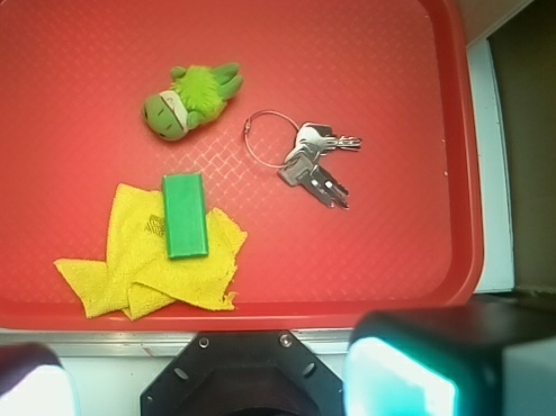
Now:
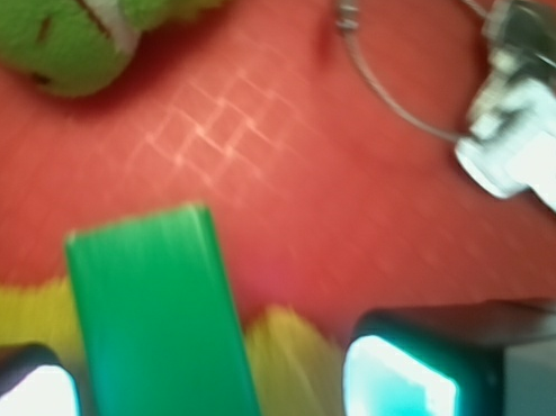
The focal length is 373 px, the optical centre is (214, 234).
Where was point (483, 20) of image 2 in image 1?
[298, 130]
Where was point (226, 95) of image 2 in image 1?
[211, 145]
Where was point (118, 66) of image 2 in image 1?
[183, 135]
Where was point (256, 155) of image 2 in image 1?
[217, 164]
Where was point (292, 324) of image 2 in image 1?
[220, 212]
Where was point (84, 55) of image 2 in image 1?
[177, 132]
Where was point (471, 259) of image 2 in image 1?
[280, 204]
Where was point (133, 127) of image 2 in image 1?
[183, 151]
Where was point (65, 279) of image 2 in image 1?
[158, 190]
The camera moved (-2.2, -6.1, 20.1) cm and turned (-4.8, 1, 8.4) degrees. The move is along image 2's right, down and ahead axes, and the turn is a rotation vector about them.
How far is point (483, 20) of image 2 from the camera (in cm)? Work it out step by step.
Match in image 1: (298, 130)
Lens distortion: too large to triangulate
Depth ≈ 8.8 cm
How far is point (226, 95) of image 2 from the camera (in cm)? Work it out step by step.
Match in image 1: (211, 145)
Lens distortion: small
Without the rotation = (211, 145) rotated by (4.8, -1, -8.4) degrees = (189, 113)
Shift in x = 189 - 226 = -37 px
Pixels from centre = 189 - 214 = -25 px
Depth = (focal length × move right - pixels from centre × move ahead) / shift = (373 × (-2.2) - (-25) × 20.1) / (-37) = (-820.6 - (-502.5)) / (-37) = -318.1 / (-37) = 8.6 cm
